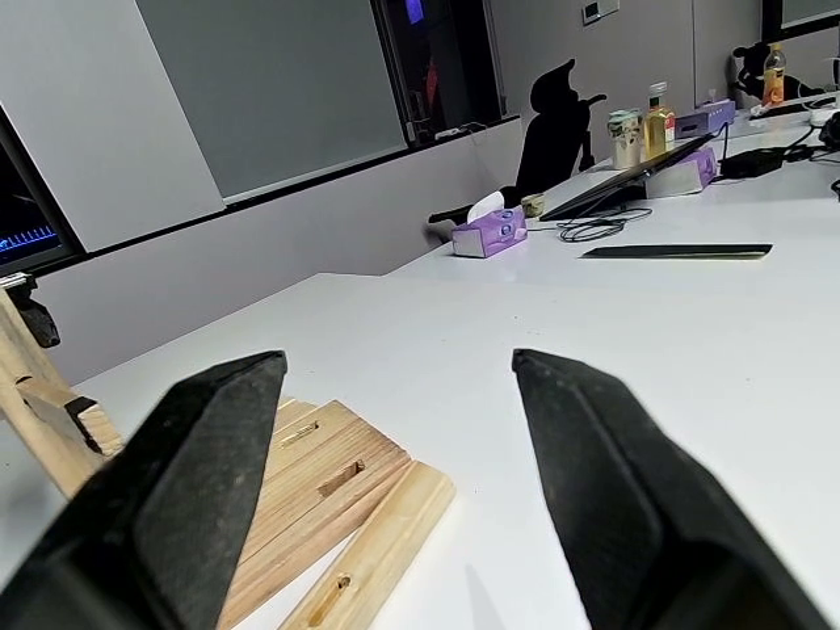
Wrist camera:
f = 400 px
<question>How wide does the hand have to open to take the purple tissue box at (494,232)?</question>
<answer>7.0 centimetres</answer>
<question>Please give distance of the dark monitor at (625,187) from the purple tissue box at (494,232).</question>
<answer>24.9 centimetres</answer>
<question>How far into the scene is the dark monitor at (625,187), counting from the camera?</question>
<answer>72.7 centimetres</answer>
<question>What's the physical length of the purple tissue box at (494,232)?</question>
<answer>14.1 centimetres</answer>
